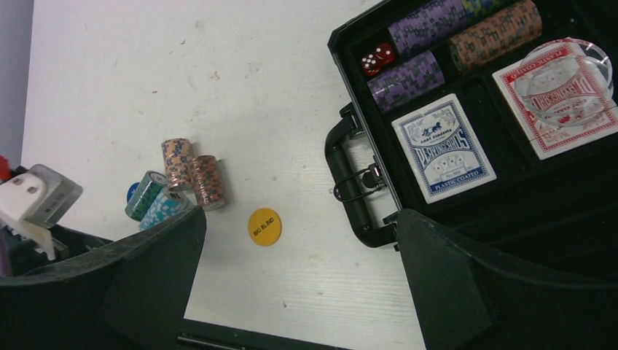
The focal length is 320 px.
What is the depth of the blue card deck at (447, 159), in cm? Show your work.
True span ≈ 8.8 cm
Edges: (423, 107), (462, 191)
Apparent span = √((462 − 423)² + (191 − 107)²) = 93 px
Distance from the camera = focal length × true span / apparent span = 320 × 8.8 / 93 = 30.3 cm
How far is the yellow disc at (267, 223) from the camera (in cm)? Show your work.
True span ≈ 4.7 cm
Edges: (252, 239), (277, 214)
Apparent span = √((277 − 252)² + (239 − 214)²) = 35 px
Distance from the camera = focal length × true span / apparent span = 320 × 4.7 / 35 = 43.0 cm
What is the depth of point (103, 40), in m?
0.583
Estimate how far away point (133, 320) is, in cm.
8.7
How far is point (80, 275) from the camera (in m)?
0.069
